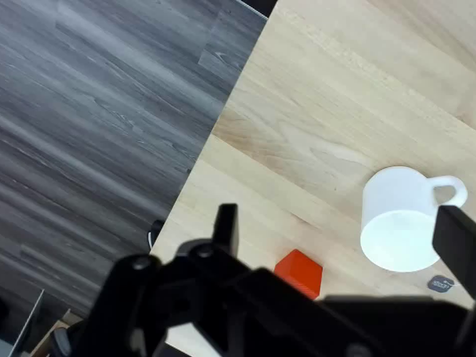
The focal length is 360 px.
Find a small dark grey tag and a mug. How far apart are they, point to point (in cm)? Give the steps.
Small dark grey tag: at (439, 284), depth ≈ 48.4 cm
Mug: at (399, 206), depth ≈ 33.7 cm
Offset in the image plane ≈ 15.5 cm
Depth offset = 48.4 - 33.7 = 14.7 cm
Distance = √(offset in the image plane² + depth offset²) = √(15.5² + 14.7²) = 21.4 cm
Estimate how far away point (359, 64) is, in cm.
35.9
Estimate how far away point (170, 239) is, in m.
0.561
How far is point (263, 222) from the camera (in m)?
0.499
